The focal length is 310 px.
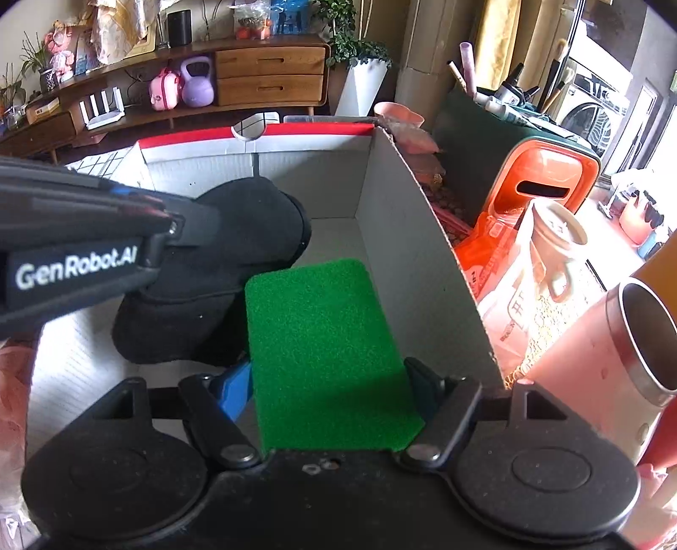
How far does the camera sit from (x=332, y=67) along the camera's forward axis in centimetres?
123.0

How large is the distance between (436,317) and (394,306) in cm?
6.5

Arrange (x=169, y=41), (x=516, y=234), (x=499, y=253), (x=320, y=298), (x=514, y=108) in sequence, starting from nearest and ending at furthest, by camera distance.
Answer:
(x=320, y=298)
(x=499, y=253)
(x=516, y=234)
(x=514, y=108)
(x=169, y=41)

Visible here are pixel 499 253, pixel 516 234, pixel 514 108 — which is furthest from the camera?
pixel 514 108

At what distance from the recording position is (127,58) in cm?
107.0

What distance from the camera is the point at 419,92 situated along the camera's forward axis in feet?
4.331

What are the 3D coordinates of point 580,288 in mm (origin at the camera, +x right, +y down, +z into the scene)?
(327, 1, 320)

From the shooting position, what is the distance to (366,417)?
0.359 ft

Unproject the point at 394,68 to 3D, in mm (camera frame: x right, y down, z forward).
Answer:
(328, -1154, 1347)

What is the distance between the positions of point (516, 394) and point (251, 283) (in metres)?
0.121

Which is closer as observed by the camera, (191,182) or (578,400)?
(578,400)

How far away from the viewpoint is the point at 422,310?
19.2 centimetres

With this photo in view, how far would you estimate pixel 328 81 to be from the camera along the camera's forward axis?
4.261ft

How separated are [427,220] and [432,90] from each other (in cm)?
151.0

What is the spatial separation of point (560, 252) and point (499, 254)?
0.087 m

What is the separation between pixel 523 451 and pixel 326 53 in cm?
156.8

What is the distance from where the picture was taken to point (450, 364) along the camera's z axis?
0.159 m

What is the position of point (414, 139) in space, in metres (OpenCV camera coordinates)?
(0.095, -0.171, 0.326)

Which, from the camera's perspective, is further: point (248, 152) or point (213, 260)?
point (248, 152)

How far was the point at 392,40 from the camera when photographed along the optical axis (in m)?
1.237

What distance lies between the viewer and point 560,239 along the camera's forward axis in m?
0.233

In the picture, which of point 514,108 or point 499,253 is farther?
point 514,108

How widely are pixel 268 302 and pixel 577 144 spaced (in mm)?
370
